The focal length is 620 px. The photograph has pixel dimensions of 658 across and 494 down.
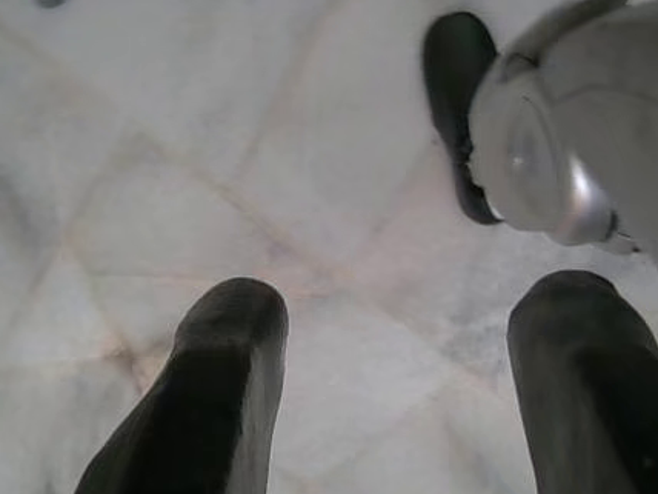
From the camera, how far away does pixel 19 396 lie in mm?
666

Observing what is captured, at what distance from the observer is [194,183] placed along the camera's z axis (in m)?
0.594

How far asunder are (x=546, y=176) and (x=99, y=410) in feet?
1.870

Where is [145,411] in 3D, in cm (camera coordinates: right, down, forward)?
(-2.0, 1.8, 6.8)

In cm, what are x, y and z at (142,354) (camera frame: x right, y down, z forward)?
(-19.3, 11.2, 64.3)

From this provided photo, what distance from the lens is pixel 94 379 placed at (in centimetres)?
65.5

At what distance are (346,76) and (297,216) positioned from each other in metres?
0.135

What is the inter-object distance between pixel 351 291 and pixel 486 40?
0.849 ft

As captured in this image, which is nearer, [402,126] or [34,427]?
[402,126]

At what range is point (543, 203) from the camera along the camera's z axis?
0.849 ft

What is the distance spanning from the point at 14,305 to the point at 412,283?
1.331 feet

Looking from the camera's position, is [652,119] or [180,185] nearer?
[652,119]

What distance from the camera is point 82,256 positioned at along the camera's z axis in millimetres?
622

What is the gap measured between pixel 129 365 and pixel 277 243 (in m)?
0.207

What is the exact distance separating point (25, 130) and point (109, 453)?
1.976 feet

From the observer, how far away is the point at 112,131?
587mm

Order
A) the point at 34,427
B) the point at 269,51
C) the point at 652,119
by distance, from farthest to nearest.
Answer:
the point at 34,427 → the point at 269,51 → the point at 652,119

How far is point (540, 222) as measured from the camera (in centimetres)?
26.9

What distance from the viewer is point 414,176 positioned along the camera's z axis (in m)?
0.580

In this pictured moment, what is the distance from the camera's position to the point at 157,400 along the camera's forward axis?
0.069m

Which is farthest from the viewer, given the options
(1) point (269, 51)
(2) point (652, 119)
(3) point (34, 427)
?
(3) point (34, 427)

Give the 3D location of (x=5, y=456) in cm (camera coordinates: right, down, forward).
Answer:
(-36.3, 23.5, 69.3)
